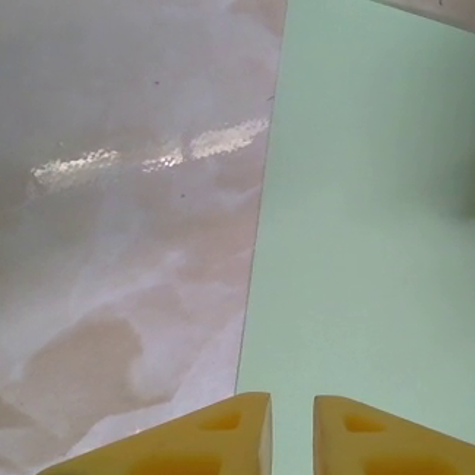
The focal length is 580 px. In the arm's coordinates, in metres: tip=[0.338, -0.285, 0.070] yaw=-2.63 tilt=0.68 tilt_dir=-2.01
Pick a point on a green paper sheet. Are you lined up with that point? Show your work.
Green paper sheet: pixel (398, 145)
Spot straight below the gripper: (171, 338)
Offset right in the image: about 0.069 m
Offset up in the image: about 0.048 m
Image right, in the arm's axes = (cos(yaw), sin(yaw)) = (cos(-2.63), sin(-2.63)) = (-0.872, -0.490)
Image up, in the arm's axes = (-sin(yaw), cos(yaw)) = (0.490, -0.872)
Move = offset right * image right + offset up * image up = 0.069 * (-0.872, -0.490) + 0.048 * (0.490, -0.872) = (-0.037, -0.076) m
Goal = tip + move = (0.338, -0.285) + (-0.037, -0.076) = (0.301, -0.361) m
Distance to move = sqrt((-0.037)^2 + (-0.076)^2) = 0.085 m
Lined up (within 0.02 m)? 0.085 >= 0.02, so no
